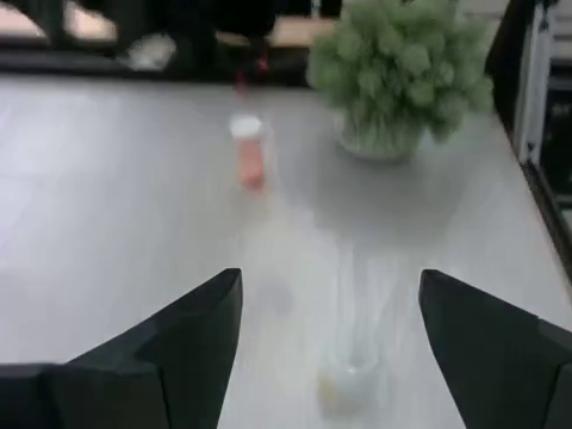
fingertip-to-white cap at (246, 126) lateral offset: 0.05 meters to the left.
axial distance tip to the small white bottle at (348, 350): 0.12 meters.
lateral and vertical TCP move to the small white bottle at (348, 350): 0.02 meters to the right, 0.12 meters down.
